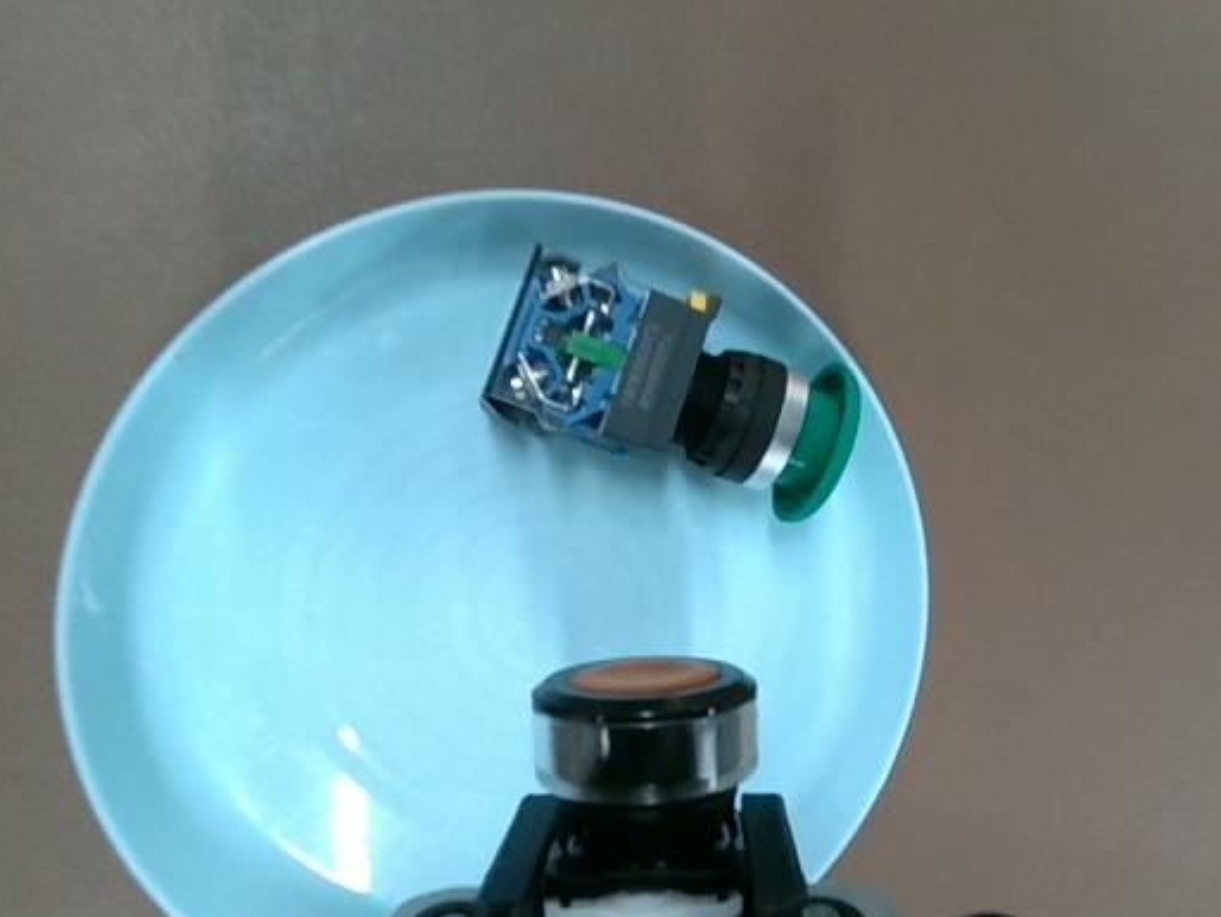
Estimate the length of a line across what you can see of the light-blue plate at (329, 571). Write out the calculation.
Real size ≈ 18.1 cm
Opposite edges: (59, 629), (912, 490)
Size in the image = √((912 − 59)² + (629 − 490)²) = 864 px
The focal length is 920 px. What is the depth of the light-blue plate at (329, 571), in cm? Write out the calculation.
Distance from the camera = focal length × real size ÷ size in the image = 920 × 18.1 ÷ 864 = 19.3 cm
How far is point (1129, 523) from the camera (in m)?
0.266
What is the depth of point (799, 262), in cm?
23.0
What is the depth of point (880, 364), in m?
0.239
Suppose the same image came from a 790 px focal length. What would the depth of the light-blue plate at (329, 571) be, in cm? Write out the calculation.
Distance from the camera = focal length × real size ÷ size in the image = 790 × 18.1 ÷ 864 = 16.5 cm
